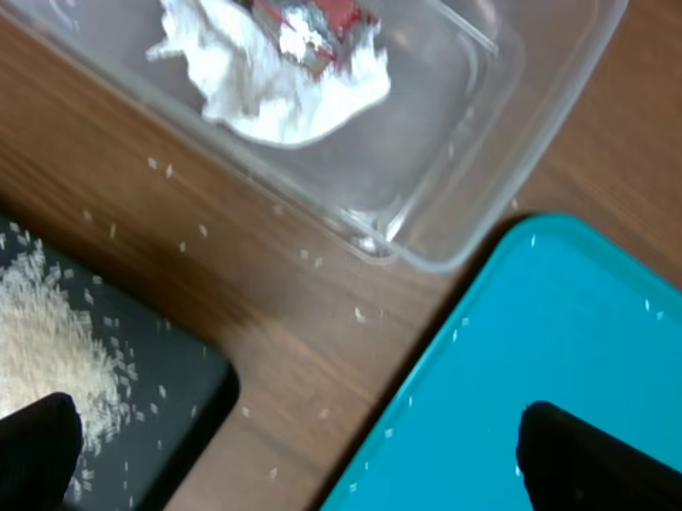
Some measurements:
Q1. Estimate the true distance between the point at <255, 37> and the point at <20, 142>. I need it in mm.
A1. 170 millimetres

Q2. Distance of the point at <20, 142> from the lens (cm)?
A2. 28.4 centimetres

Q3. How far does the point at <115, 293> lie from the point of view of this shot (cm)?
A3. 29.8 centimetres

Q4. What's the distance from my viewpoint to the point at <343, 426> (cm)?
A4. 34.0 centimetres

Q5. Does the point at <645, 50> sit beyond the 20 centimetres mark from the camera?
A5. yep

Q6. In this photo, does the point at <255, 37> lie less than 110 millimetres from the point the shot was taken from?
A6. nope

